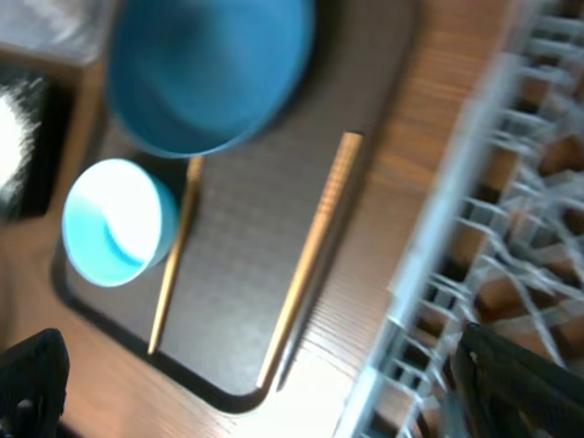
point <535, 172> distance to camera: 29 centimetres
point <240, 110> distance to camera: 36 centimetres
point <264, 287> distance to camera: 36 centimetres
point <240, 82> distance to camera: 37 centimetres
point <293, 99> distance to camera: 36 centimetres
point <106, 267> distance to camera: 39 centimetres
